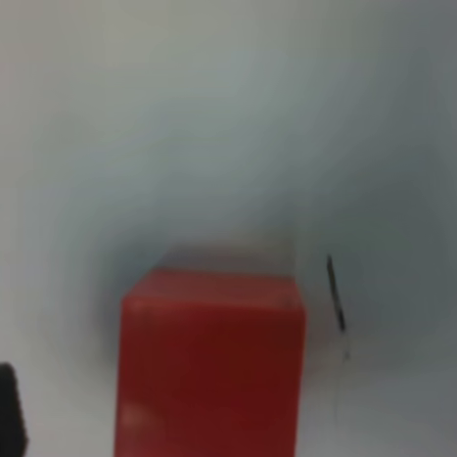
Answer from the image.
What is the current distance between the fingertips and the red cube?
Around 0.9 cm

